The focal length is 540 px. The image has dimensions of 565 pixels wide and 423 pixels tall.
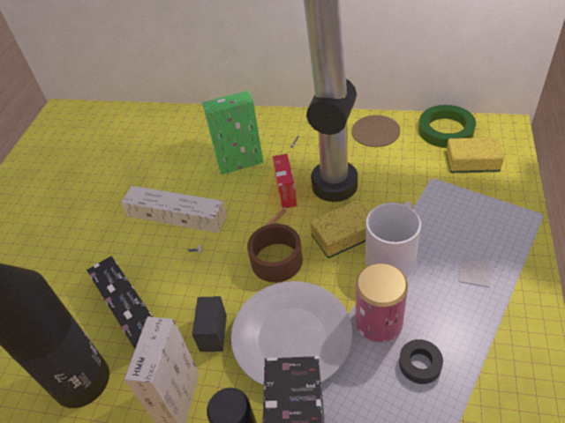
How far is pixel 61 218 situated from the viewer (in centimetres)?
106.8

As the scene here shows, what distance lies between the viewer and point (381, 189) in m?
1.039

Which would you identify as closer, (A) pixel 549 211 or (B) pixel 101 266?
(B) pixel 101 266

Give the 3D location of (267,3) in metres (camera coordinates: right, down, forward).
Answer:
(-0.029, -0.410, 1.060)

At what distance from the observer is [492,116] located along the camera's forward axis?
3.770 ft

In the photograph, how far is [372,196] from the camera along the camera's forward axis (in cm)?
102.7

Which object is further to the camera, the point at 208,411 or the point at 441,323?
the point at 441,323

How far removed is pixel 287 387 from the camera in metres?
0.617

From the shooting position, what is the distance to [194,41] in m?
1.156

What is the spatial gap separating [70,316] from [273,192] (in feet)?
1.532

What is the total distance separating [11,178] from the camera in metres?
1.165

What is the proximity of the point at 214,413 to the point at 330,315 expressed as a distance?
27.4cm

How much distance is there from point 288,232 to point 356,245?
0.405 ft

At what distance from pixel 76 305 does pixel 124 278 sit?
10.4cm

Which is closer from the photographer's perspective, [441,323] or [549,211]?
[441,323]

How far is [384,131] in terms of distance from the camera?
114.4 centimetres

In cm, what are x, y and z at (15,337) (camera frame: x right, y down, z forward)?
(-32.0, 15.2, 64.5)
